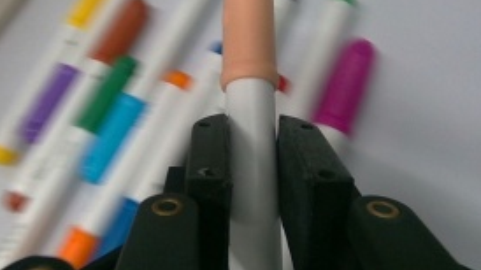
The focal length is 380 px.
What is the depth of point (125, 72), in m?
0.21
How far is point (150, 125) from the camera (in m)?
0.19
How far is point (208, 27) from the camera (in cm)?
21.8
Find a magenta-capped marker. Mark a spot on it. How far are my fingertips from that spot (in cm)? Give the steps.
Where the fingertips would meet: at (244, 140), depth ≈ 11.2 cm
Magenta-capped marker: at (336, 113), depth ≈ 16.4 cm
Ahead = object depth - fingertip depth = 16.4 - 11.2 = 5.2 cm
Right of the fingertips ≈ 4.4 cm
Down from the fingertips ≈ -0.9 cm
Distance = √(ahead² + right² + down²) = √(5.2² + 4.4² + (-0.9)²) = 6.9 cm
